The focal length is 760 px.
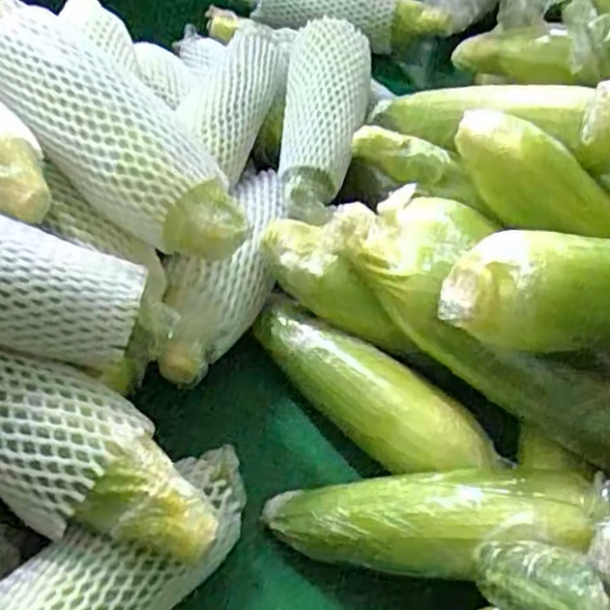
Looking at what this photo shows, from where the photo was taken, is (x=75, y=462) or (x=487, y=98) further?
(x=487, y=98)

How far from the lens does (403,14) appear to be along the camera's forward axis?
0.87 meters

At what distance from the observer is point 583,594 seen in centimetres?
35.4

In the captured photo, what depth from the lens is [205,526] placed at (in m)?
0.41

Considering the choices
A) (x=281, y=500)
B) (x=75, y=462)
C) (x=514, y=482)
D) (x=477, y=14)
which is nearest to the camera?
(x=75, y=462)

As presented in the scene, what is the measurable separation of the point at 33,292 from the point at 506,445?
0.33 m

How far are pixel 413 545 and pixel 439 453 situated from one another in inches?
2.82

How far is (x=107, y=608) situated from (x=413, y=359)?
0.26 meters

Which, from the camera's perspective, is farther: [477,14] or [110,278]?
[477,14]

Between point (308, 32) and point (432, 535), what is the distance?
46.7 centimetres

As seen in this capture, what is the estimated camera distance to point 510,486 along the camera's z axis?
43.4 cm

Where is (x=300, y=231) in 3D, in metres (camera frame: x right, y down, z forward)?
(-0.004, -0.054, 0.557)

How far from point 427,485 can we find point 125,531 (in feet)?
0.58

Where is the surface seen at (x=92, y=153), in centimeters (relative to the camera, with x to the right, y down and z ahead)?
(-12.6, -9.0, 44.4)

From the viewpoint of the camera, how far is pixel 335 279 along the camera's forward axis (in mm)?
535

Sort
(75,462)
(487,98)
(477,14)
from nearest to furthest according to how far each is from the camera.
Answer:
(75,462) → (487,98) → (477,14)

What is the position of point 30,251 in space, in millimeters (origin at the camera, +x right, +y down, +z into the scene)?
(-150, -29, 410)

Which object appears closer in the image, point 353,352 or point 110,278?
point 110,278

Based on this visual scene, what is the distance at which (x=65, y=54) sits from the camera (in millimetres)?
456

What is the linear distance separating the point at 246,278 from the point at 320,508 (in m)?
0.17

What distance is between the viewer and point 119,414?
1.373ft

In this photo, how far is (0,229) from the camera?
411 mm

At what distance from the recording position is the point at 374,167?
0.63 metres
